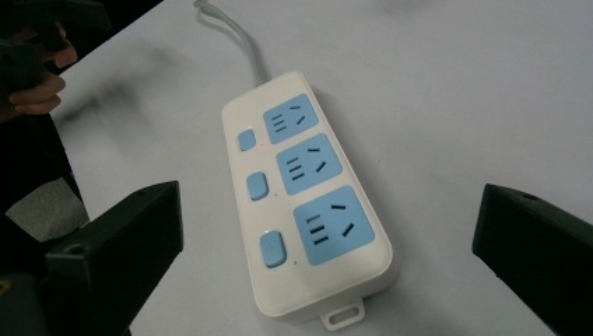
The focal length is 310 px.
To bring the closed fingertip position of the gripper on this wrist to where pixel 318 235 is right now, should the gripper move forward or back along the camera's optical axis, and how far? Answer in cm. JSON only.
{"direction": "forward", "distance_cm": 3.9}

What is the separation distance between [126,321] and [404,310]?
4.96 inches

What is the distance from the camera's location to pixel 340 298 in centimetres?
14.1

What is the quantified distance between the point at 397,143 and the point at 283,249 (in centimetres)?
10.4

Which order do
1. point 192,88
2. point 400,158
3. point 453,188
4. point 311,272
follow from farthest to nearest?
point 192,88
point 400,158
point 453,188
point 311,272

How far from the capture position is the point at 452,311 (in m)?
0.140

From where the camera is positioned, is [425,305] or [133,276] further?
[425,305]

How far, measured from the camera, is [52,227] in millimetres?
1377

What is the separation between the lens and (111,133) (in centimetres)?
33.7

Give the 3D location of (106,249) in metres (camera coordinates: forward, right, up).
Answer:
(0.062, -0.039, -0.017)

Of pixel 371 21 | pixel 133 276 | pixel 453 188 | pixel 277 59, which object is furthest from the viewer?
pixel 277 59

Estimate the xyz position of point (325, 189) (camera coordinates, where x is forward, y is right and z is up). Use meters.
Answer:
(0.165, 0.016, -0.012)

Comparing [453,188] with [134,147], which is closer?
[453,188]

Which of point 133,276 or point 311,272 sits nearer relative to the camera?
point 133,276

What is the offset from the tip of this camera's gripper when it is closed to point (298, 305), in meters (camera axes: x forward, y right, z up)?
(0.025, -0.008, -0.056)

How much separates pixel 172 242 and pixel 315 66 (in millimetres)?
225

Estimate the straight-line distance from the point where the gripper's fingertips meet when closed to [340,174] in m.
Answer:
0.056

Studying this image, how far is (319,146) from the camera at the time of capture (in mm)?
182

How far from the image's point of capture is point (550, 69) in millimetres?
189

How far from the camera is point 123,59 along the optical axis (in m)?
0.440

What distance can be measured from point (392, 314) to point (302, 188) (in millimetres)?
77

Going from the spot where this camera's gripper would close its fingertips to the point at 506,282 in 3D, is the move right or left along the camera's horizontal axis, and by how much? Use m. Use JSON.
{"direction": "right", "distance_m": 0.047}

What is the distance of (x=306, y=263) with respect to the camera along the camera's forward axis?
0.146 m

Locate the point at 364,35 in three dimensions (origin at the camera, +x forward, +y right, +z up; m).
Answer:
(0.273, 0.062, 0.119)

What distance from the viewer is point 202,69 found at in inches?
13.51

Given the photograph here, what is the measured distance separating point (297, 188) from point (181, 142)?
160mm

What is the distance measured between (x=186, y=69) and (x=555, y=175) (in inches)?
13.80
